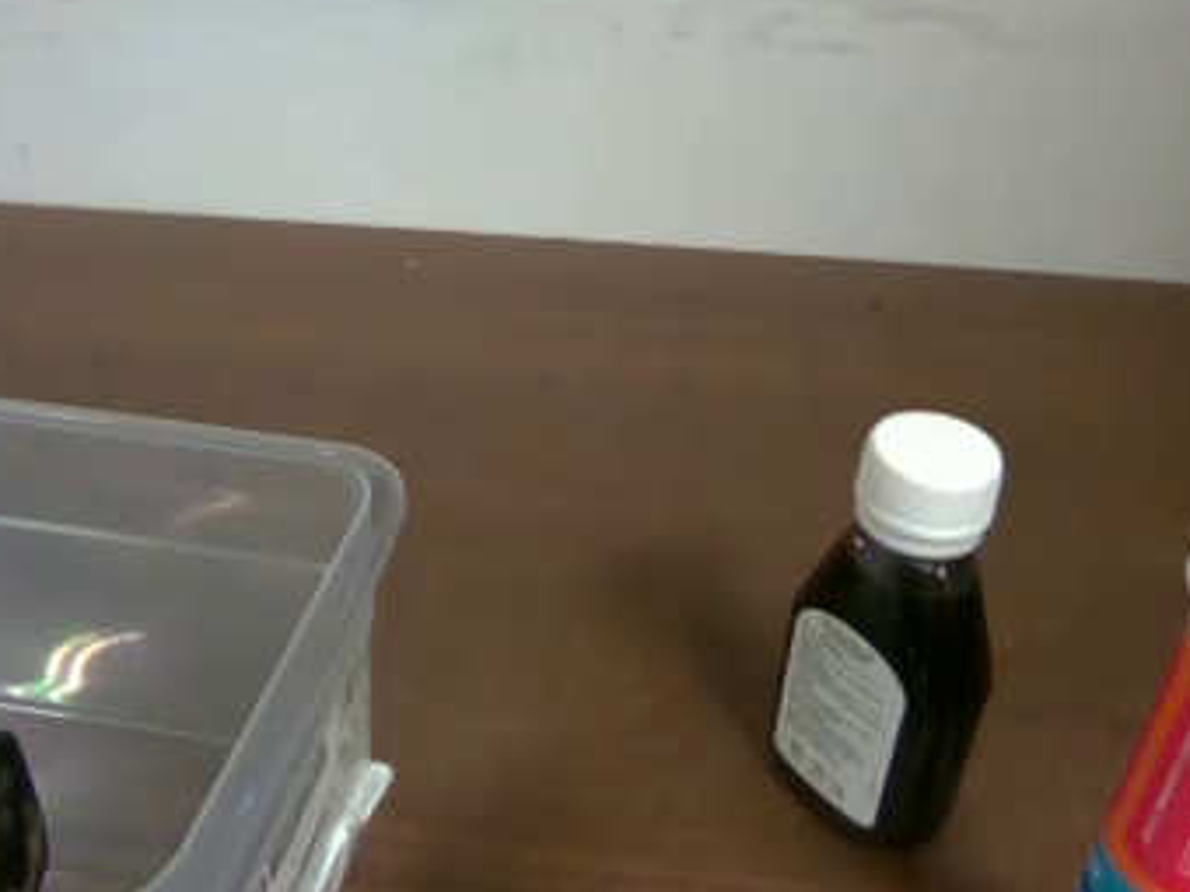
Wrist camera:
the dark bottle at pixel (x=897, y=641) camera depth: 26.0cm
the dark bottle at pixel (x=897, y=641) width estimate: 4.6cm
